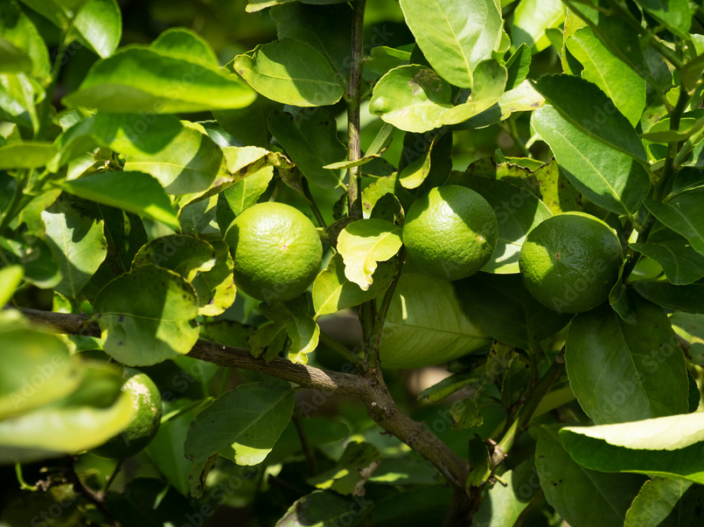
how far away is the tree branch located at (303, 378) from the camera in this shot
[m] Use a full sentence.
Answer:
In this image, the depth of the tree branch located at (303, 378) is roughly 0.445 m.
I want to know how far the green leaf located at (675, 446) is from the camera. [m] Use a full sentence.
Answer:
The green leaf located at (675, 446) lies at roughly 0.406 m from the camera.
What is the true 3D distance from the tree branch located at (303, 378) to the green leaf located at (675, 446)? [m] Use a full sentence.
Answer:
A string stretched from the tree branch located at (303, 378) to the green leaf located at (675, 446) would measure 0.166 m.
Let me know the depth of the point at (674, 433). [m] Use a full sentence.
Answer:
The estimated depth of the point at (674, 433) from the camera is 0.410 m.
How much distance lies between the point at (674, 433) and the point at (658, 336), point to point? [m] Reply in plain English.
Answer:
Straight-line distance, the point at (674, 433) to the point at (658, 336): 0.051 m.
